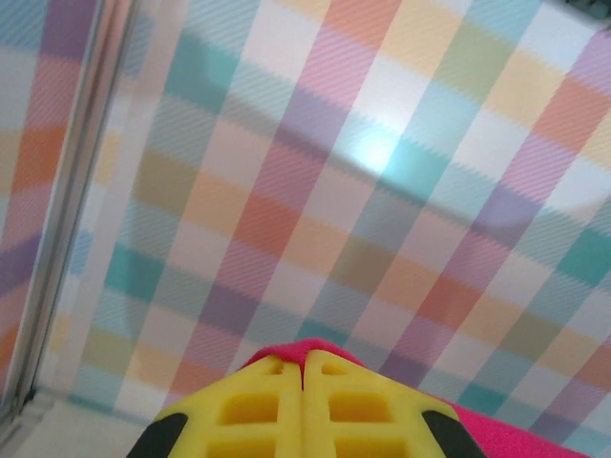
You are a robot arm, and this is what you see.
The plaid wall at x=382, y=191 has a depth from the camera of fifty-nine centimetres.
Of the surface at x=429, y=385 and the surface at x=538, y=139, the one sitting further away is the surface at x=429, y=385.
The distance between the lens and the surface at x=202, y=294 is sixty-five centimetres.
Between the surface at x=507, y=227 and the surface at x=563, y=405, the distance is forty-one centimetres.
In this image, the depth of the surface at x=558, y=238 is roughly sixty-one centimetres.
